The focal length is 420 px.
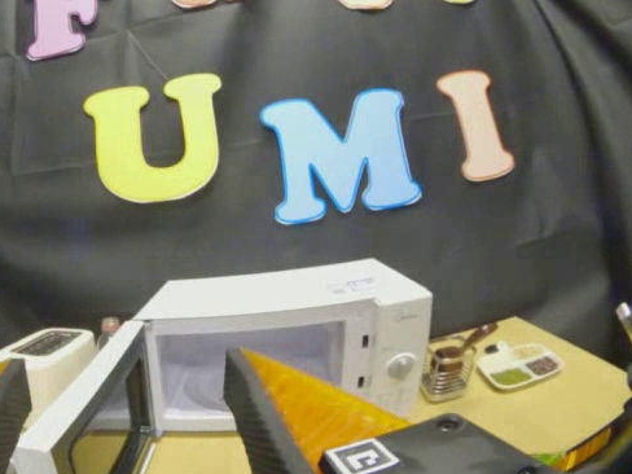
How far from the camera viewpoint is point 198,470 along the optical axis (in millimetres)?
526

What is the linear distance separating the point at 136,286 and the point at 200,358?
0.375m

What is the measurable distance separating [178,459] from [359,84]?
3.226ft

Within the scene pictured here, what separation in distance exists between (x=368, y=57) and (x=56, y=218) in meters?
0.930

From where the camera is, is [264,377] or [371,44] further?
[371,44]

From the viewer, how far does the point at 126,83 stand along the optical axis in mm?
887

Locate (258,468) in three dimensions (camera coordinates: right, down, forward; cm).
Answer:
(-0.7, 7.8, 10.8)

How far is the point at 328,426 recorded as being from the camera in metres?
0.111

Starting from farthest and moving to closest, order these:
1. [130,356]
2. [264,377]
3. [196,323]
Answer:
[196,323], [130,356], [264,377]

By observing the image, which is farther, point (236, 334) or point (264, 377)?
point (236, 334)

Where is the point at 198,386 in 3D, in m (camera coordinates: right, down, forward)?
(-0.165, 0.280, 0.625)

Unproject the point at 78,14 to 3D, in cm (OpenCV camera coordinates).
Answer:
(-62.1, -72.8, 87.4)

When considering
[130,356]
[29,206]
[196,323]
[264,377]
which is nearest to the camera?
[264,377]

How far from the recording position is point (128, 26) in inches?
35.26

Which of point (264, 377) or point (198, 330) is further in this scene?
point (198, 330)

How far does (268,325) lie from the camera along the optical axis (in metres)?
0.580

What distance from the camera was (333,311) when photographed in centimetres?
59.0

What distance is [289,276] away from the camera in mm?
787

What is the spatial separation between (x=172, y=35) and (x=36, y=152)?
1.669 ft

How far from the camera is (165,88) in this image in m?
0.904

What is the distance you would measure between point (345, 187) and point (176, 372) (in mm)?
597

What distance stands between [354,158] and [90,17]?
0.848 metres

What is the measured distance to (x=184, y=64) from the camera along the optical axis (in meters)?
0.918
